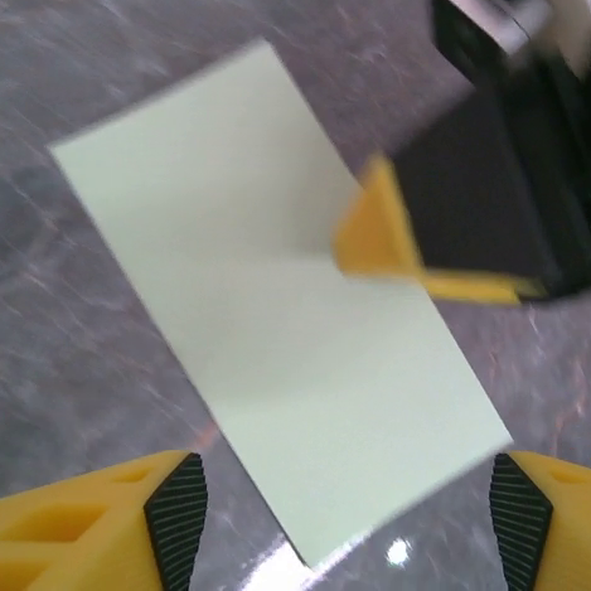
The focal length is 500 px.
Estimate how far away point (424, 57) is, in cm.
32.8
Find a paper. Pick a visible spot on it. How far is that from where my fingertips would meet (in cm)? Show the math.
Where the fingertips would meet: pixel (348, 473), depth ≈ 9.4 cm
Paper: pixel (338, 383), depth ≈ 22.0 cm
Ahead = object depth − fingertip depth = 22.0 − 9.4 = 12.6 cm
Right of the fingertips ≈ -0.3 cm
Down from the fingertips ≈ 0.7 cm
Distance = √(ahead² + right² + down²) = √(12.6² + (-0.3)² + 0.7²) = 12.6 cm
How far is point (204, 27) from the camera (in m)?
0.239
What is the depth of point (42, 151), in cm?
18.3
